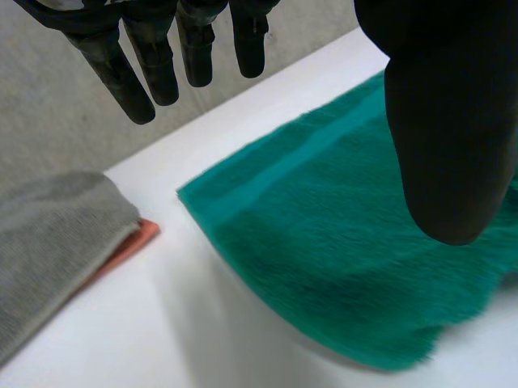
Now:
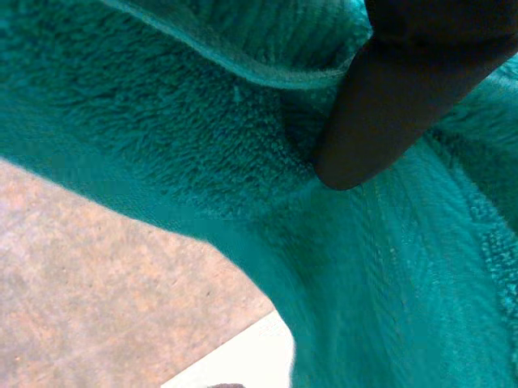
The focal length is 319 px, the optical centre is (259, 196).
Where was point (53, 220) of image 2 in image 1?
out of view
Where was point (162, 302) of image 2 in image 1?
[29, 123]
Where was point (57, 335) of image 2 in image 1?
out of view
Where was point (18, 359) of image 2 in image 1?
out of view
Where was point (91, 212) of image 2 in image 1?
out of view
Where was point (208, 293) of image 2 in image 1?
[83, 117]
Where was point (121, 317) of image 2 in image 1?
out of view
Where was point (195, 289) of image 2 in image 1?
[67, 112]
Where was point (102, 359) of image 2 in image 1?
out of view
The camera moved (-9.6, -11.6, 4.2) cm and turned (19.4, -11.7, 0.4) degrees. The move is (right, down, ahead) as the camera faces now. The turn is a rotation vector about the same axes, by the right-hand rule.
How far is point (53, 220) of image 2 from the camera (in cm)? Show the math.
Same point in image 1: out of view, so can't triangulate
Depth ≈ 50.9 cm
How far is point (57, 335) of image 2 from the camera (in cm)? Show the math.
Same point in image 1: out of view, so can't triangulate
Depth ≈ 51.2 cm
